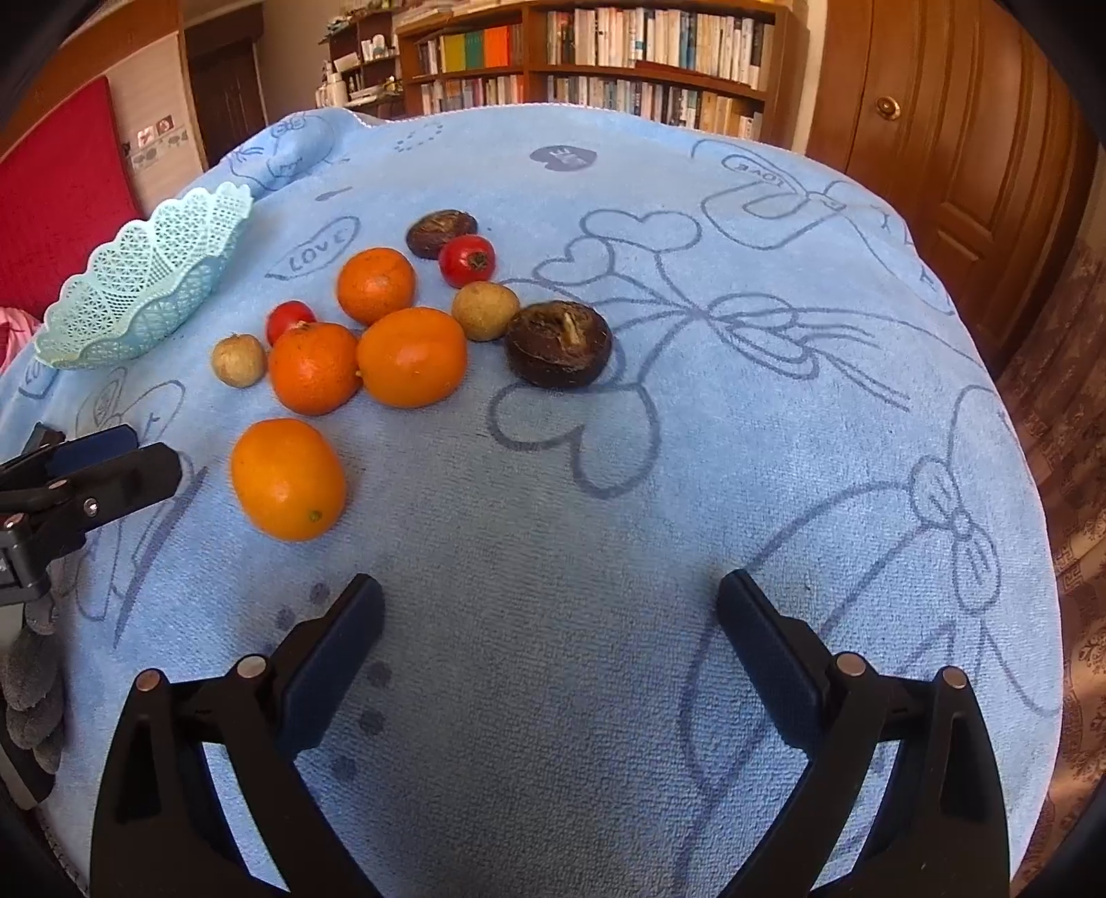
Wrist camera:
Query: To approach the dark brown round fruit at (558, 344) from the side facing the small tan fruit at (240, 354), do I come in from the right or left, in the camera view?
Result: left
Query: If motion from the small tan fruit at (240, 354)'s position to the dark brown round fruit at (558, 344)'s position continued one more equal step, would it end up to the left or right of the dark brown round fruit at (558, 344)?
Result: right
